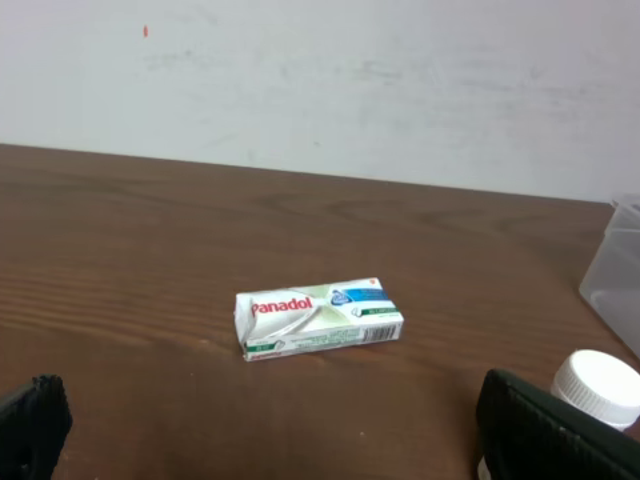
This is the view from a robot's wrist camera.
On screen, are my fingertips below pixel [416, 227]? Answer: yes
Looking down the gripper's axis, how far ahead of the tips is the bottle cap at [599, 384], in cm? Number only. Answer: 6.2
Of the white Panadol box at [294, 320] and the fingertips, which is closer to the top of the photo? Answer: the white Panadol box at [294, 320]
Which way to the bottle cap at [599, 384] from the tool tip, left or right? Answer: right
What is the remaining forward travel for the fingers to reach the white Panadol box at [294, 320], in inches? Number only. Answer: 7.4
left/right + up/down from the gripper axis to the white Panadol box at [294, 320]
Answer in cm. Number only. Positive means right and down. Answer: [2.2, 11.9]
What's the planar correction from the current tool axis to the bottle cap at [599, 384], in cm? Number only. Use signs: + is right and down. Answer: [13.9, 5.8]
